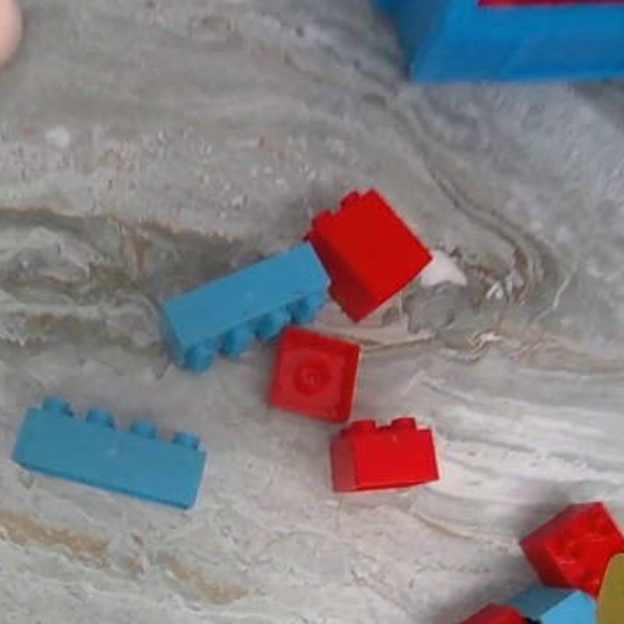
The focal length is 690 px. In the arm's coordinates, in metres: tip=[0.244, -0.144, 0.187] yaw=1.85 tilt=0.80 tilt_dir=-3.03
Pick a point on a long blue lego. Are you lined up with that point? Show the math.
Long blue lego: at (110, 453)
Going straight down, the gripper lands at: (177, 583)
Offset right in the picture ≈ -0.026 m
Offset up in the picture ≈ 0.042 m
Picture right, in the arm's axes = (cos(yaw), sin(yaw)) = (cos(1.85), sin(1.85)) = (-0.276, 0.961)
Picture up, in the arm's axes = (-sin(yaw), cos(yaw)) = (-0.961, -0.276)
Move = offset right × picture right + offset up × picture up = -0.026 × (-0.276, 0.961) + 0.042 × (-0.961, -0.276) = (-0.033, -0.037) m
New position = tip + move = (0.244, -0.144) + (-0.033, -0.037) = (0.211, -0.181) m
Length of the move = √((-0.033)² + (-0.037)²) = 0.050 m
Lined up (within 0.02 m)? 0.050 ≥ 0.02, so no
